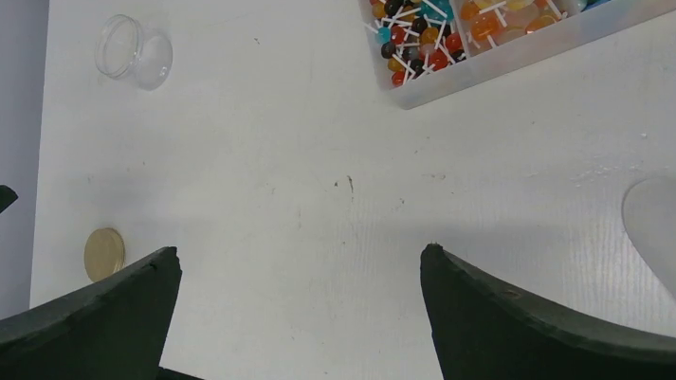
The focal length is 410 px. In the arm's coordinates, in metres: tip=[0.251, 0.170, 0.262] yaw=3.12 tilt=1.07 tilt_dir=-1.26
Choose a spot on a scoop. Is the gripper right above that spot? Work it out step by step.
Scoop: pixel (663, 203)
Where the gripper would land: (446, 248)
Error right in the picture ≈ 0.150 m
Error up in the picture ≈ 0.031 m
Picture right, in the arm's axes = (cos(yaw), sin(yaw)) = (cos(3.12), sin(3.12)) = (-1.000, 0.022)
Picture up, in the arm's axes = (-sin(yaw), cos(yaw)) = (-0.022, -1.000)
Move = error right * picture right + error up * picture up = 0.150 * (-1.000, 0.022) + 0.031 * (-0.022, -1.000) = (-0.151, -0.028) m
Goal = tip + move = (0.251, 0.170) + (-0.151, -0.028) = (0.100, 0.142) m
Length of the move = sqrt((-0.151)^2 + (-0.028)^2) = 0.154 m
Lined up (within 0.02 m)? 0.154 >= 0.02, so no
